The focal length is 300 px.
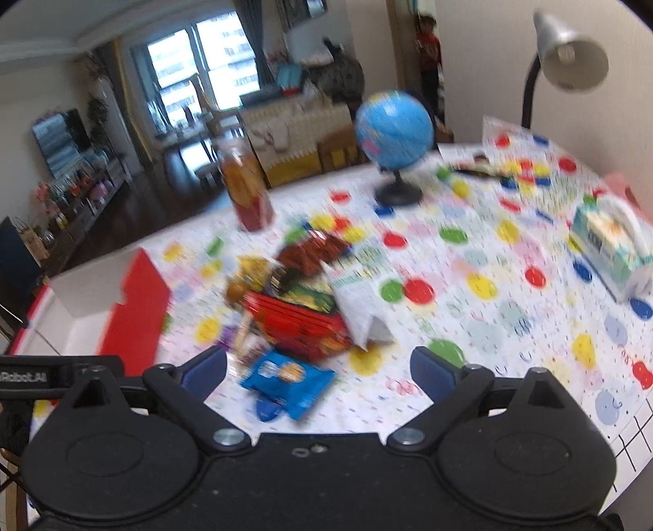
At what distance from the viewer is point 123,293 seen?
0.354 metres

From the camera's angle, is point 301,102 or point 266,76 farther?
point 266,76

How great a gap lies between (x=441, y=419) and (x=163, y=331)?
0.466 meters

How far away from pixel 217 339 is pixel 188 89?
200.84 inches

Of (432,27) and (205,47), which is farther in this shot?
(205,47)

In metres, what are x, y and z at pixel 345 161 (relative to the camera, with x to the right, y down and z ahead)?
(0.087, -0.392, 0.979)

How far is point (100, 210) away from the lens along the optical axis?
2.847m

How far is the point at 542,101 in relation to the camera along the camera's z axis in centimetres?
58.0

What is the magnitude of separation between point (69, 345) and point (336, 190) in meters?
0.656

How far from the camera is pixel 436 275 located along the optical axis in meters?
0.411

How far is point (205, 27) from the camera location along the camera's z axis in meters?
3.271

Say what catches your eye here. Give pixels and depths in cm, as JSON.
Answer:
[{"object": "blue packet", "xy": [288, 382], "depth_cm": 30.2}]

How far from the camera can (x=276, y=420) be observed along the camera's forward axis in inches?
11.95

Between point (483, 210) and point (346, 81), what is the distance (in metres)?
1.790

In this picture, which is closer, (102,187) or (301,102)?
(301,102)

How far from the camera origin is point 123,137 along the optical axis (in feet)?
11.826

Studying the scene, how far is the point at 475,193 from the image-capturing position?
0.512 meters

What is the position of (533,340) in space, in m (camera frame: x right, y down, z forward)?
(0.262, 0.077, 0.302)
